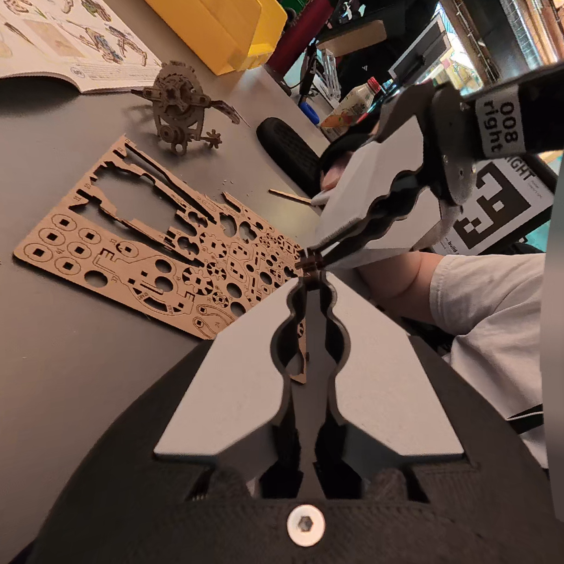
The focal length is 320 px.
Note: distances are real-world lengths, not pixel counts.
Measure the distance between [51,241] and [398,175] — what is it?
178 millimetres

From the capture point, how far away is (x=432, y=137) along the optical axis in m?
0.19

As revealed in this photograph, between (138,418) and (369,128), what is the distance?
212 millimetres

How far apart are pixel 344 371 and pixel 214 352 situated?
0.04m

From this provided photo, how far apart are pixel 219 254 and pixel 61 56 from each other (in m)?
0.18

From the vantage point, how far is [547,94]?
167 millimetres

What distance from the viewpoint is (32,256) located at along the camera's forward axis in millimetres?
158

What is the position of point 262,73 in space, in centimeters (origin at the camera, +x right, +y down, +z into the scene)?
(-3.2, -40.5, 66.4)

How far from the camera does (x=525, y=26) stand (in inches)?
172.01

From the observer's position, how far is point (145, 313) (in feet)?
0.58

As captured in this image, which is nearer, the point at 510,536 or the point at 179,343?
the point at 510,536

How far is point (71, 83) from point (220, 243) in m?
0.14

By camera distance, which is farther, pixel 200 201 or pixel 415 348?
pixel 200 201

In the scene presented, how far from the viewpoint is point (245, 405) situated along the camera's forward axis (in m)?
0.07

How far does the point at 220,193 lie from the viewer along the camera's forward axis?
30.6cm

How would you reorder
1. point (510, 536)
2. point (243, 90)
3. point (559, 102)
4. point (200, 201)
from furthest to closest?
point (243, 90) > point (200, 201) > point (559, 102) > point (510, 536)

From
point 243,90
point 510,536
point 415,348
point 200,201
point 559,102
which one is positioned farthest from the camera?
point 243,90

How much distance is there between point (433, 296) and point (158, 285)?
35.8 centimetres

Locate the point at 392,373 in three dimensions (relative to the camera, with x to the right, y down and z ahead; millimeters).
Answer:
(29, 24, 78)

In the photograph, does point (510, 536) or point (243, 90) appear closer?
point (510, 536)

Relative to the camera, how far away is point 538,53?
4478 mm

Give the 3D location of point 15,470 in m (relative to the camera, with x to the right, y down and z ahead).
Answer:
(-0.090, 0.065, 0.114)

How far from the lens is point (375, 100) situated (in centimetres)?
169.2
